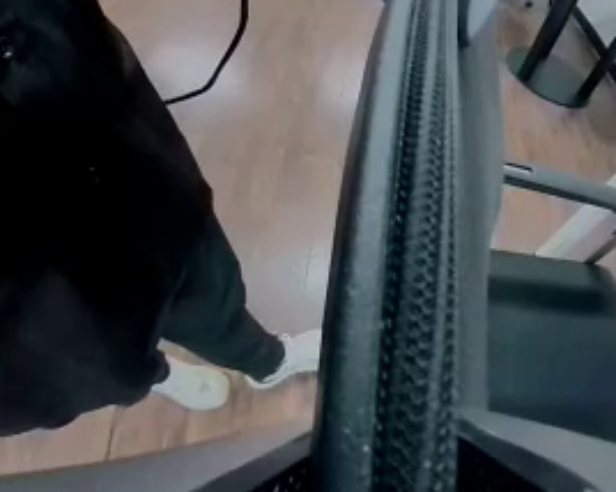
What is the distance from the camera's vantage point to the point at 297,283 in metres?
1.094

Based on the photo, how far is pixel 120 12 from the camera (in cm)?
195.1

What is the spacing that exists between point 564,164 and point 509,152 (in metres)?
0.293

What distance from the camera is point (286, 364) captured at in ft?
3.101

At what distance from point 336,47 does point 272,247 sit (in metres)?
1.167

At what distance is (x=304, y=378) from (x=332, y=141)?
2.895ft

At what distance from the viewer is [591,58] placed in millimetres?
1721

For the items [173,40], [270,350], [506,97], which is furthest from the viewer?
[173,40]

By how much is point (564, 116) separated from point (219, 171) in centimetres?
171.7

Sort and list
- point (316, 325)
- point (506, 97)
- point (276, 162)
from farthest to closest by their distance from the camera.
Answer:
point (506, 97) → point (276, 162) → point (316, 325)

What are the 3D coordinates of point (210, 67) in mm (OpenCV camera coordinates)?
(-501, -849, 1603)

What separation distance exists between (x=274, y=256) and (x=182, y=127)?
72.0 cm

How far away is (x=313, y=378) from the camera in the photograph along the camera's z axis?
0.971 m

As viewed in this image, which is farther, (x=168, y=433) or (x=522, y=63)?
(x=522, y=63)

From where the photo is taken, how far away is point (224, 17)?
182.8 centimetres

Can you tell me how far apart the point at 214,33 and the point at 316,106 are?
33.35 inches

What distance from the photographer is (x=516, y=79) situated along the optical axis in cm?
157.0

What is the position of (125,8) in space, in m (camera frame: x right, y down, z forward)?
(-1.273, -1.510, 1.979)

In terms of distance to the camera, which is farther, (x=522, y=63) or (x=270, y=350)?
(x=522, y=63)

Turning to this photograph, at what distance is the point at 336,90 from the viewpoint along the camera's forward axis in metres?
1.490

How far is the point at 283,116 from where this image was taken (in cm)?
142.1

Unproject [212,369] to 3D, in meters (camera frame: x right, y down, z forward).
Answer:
(-0.266, 0.331, 0.939)
